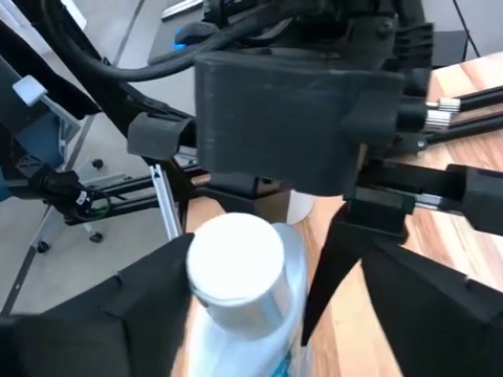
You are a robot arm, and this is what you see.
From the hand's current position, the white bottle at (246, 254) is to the left.
